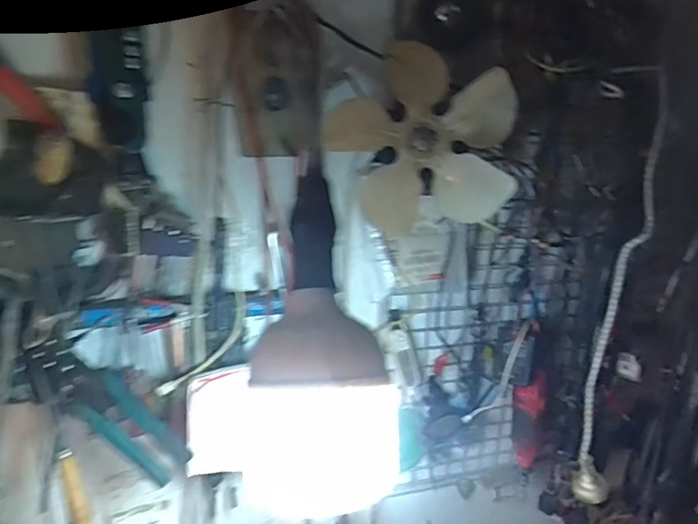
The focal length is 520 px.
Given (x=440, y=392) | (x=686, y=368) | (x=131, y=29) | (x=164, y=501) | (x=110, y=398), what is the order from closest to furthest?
1. (x=131, y=29)
2. (x=110, y=398)
3. (x=686, y=368)
4. (x=164, y=501)
5. (x=440, y=392)

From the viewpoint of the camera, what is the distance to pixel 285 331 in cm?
32.7

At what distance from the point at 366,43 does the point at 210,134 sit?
196 mm

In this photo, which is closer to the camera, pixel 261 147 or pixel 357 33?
pixel 261 147

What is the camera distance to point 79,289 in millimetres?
522

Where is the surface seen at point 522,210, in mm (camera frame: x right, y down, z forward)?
(214, -63, 647)

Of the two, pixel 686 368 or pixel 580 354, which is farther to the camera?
pixel 580 354

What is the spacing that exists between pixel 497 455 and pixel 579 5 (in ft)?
2.157

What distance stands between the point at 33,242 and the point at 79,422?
196 mm

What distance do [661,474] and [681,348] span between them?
8.15 inches

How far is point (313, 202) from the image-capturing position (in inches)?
14.87

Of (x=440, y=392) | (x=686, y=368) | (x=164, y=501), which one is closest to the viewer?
(x=686, y=368)

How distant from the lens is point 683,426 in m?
0.663

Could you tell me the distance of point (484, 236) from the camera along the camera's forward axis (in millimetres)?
677

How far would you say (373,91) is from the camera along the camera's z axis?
0.566 m

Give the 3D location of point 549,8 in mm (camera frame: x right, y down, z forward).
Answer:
(222, -281, 581)

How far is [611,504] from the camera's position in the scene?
82.0 cm

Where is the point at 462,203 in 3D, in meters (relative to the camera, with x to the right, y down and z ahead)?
(0.115, -0.060, 0.533)

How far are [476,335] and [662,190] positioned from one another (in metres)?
0.321

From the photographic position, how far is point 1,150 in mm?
468

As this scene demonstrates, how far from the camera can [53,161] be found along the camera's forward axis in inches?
19.33

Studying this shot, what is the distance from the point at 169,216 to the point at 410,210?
254 mm

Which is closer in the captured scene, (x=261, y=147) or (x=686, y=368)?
(x=261, y=147)
